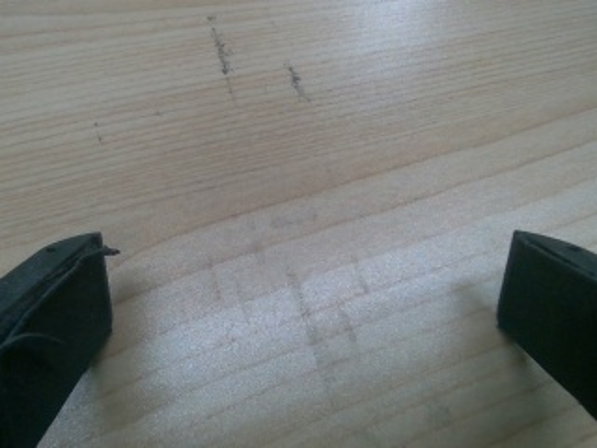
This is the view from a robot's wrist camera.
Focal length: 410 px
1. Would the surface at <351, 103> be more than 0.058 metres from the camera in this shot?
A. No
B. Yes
B.
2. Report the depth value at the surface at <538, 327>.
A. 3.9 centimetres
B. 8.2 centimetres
B.
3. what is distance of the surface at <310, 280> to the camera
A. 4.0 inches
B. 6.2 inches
A.
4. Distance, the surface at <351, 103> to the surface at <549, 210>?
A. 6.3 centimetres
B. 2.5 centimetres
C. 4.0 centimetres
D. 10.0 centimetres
A.
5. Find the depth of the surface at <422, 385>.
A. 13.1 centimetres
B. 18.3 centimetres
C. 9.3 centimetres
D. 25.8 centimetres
C.
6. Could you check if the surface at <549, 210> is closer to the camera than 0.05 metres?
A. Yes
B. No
B.
